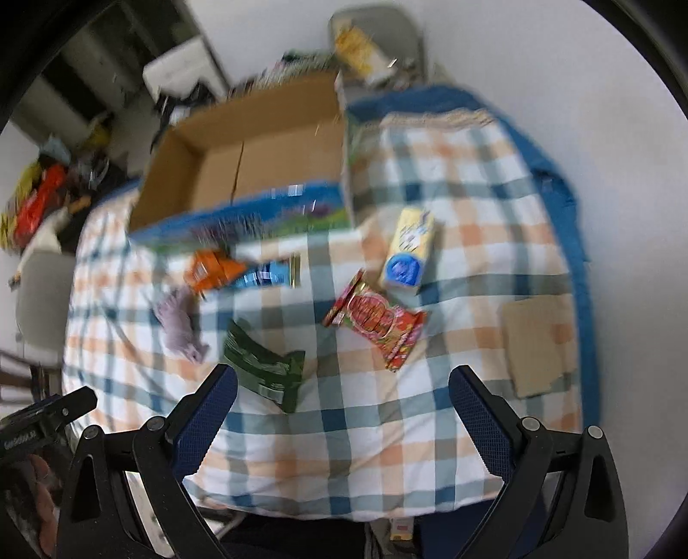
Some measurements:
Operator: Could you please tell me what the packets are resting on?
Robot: They are resting on a table covered with a cloth.
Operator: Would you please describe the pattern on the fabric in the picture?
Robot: It has a checked pattern in blue-grey, peach and white.
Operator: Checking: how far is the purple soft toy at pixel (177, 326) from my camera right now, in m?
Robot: I'd estimate 0.353 metres.
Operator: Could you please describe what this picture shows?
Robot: Seen from above between two gripper fingers, a cloth-covered table holds several colourful packets, a yellow and white carton, a small lilac item and an open cardboard box.
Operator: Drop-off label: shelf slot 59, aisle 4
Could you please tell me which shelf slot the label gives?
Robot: The label gives shelf slot 59.
